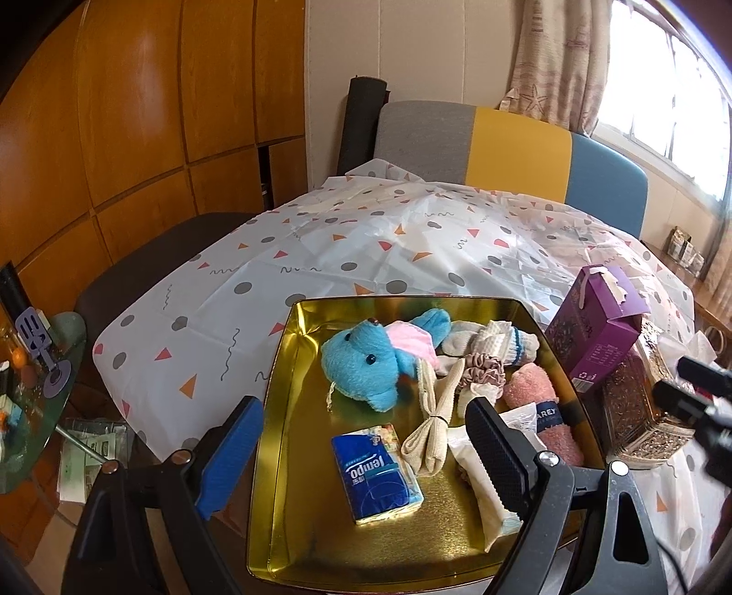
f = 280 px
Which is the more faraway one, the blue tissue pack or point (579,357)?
Depth comparison of the blue tissue pack and point (579,357): the farther is point (579,357).
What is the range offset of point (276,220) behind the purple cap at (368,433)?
There isn't a purple cap in this view.
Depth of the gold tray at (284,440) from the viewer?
The photo places the gold tray at (284,440) at a depth of 9.0 inches.
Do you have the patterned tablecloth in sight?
yes
